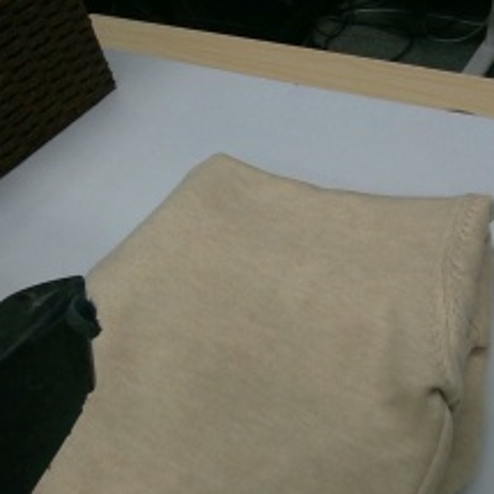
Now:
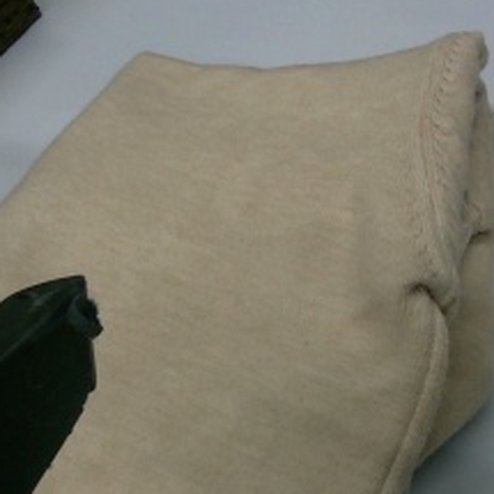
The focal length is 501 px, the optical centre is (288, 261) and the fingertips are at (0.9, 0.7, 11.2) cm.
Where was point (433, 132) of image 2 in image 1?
[451, 270]
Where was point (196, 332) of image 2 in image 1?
[259, 397]
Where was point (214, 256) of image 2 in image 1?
[277, 339]
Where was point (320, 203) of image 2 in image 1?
[362, 310]
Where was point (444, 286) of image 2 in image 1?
[453, 391]
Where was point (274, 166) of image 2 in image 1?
[327, 274]
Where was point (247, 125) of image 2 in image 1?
[306, 234]
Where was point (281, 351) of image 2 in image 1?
[325, 421]
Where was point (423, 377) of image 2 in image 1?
[432, 455]
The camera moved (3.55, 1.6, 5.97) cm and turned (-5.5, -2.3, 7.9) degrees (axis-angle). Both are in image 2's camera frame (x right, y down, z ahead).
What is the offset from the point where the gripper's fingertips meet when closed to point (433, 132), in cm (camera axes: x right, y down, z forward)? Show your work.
In image 1: (451, 270)
Lens distortion: small
With the camera's turn undone = (451, 270) rotated by (5.5, 2.3, -7.9) degrees = (471, 197)
Parallax in y = 197 − 132 = 65 px
Pixels from centre = 197 − 261 = -64 px
Depth = (focal length × move down − pixels from centre × move ahead) / parallax = (501 × 1.6 − (-64) × 5.97) / 65 = (801.6 − (-382.08)) / 65 = 1183.68 / 65 = 18.2 cm
Right of the camera = (x − centre x) × depth / focal length = (433 − 288) × 18.2 / 501 = 5.3 cm
Down from the camera = (y − centre y) × depth / focal length = (132 − 261) × 18.2 / 501 = -4.7 cm
From the fingertips = (right, down, depth) − fingertips = (5.3, -4.7, 18.2) − (0.9, 0.7, 11.2) = (4.4, -5.4, 7.0) cm
Between the fingers? no
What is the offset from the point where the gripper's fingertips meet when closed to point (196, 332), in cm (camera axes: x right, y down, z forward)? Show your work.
In image 1: (259, 397)
Lens distortion: small
With the camera's turn undone = (259, 397) rotated by (5.5, 2.3, -7.9) degrees = (295, 348)
Parallax in x = 295 − 196 = 99 px
Pixels from centre = 295 − 288 = 7 px
Depth = (focal length × move right − pixels from centre × move ahead) / parallax = (501 × 3.55 − 7 × 5.97) / 99 = (1778.55 − 41.79) / 99 = 1736.76 / 99 = 17.5 cm
Right of the camera = (x − centre x) × depth / focal length = (196 − 288) × 17.5 / 501 = -3.2 cm
Down from the camera = (y − centre y) × depth / focal length = (332 − 261) × 17.5 / 501 = 2.5 cm
From the fingertips = (right, down, depth) − fingertips = (-3.2, 2.5, 17.5) − (0.9, 0.7, 11.2) = (-4.1, 1.8, 6.3) cm
Between the fingers? no
